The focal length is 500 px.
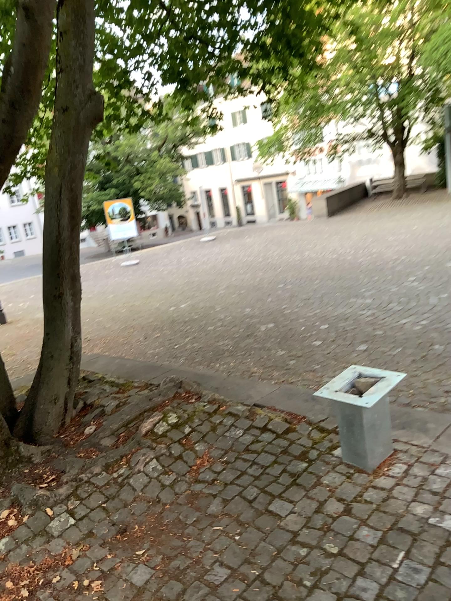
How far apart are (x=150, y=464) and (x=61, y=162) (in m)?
1.94

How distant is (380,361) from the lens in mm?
4270

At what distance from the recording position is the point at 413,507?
2.13 m

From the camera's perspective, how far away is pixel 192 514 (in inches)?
92.0

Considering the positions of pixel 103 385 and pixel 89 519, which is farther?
pixel 103 385

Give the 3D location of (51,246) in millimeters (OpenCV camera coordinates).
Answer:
(-1123, -336, 3217)

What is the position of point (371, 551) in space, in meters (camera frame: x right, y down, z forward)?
(0.56, 0.98, 1.94)

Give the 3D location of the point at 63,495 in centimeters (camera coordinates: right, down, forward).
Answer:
(-83, 101, 256)

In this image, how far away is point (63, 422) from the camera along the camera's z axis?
130 inches

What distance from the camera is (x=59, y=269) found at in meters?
3.23

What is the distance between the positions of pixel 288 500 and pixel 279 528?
174mm

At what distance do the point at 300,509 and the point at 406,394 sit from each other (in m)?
1.64

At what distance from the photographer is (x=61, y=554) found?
2.23m

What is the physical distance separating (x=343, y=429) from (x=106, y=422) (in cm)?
155

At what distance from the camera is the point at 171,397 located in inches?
135

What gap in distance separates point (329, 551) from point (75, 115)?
9.02ft

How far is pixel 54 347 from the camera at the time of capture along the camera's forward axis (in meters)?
3.29

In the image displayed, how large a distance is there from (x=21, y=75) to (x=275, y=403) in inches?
92.3

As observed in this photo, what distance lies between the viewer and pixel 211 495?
2.43 meters
